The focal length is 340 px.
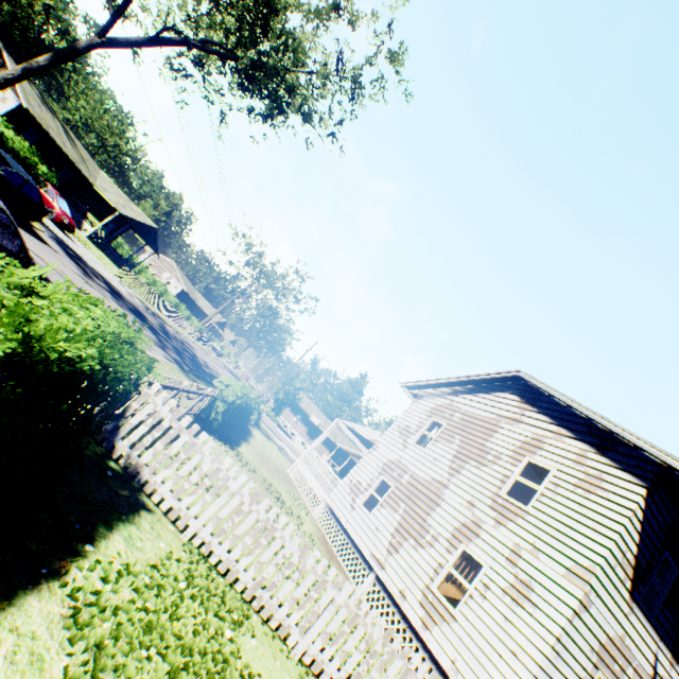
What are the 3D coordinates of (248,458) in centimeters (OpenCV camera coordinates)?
(-382, 503, 1431)

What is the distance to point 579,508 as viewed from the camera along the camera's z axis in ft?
30.0

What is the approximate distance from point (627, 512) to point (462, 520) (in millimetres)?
4397

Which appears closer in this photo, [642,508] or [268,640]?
[268,640]

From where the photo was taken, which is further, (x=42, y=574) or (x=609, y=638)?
(x=609, y=638)

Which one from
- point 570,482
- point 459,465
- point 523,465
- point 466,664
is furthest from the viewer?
point 459,465

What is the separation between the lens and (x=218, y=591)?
4.93 meters

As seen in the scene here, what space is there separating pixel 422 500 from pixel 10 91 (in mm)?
43639

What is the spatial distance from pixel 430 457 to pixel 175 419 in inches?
439

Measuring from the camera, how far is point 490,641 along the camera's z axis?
818cm

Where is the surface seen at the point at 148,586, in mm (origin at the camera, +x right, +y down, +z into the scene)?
(-2207, 2842, 3912)

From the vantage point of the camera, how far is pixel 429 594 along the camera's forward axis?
9914 mm

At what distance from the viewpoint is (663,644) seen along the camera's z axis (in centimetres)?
923

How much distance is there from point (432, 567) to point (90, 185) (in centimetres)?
4835

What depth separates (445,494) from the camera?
12.2 metres

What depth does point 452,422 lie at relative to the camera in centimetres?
1478

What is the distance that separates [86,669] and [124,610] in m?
0.77

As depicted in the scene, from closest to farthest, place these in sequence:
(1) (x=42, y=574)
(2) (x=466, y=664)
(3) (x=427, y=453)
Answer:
(1) (x=42, y=574)
(2) (x=466, y=664)
(3) (x=427, y=453)

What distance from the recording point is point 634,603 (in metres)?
8.61

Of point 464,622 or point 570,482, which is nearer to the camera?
point 464,622

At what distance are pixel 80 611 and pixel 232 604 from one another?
8.41 ft

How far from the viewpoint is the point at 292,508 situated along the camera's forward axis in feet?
43.8

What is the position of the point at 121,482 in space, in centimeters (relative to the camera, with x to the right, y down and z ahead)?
(-335, 220, 522)
